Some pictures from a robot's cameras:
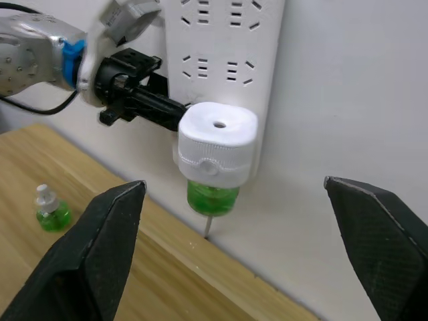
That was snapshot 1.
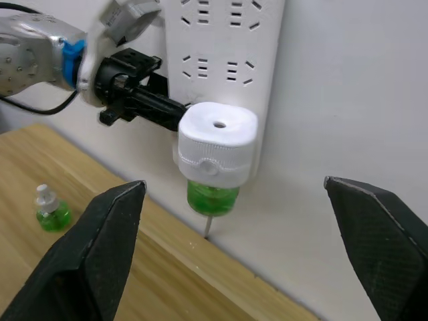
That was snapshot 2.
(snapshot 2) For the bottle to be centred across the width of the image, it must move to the right.
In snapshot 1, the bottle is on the left.
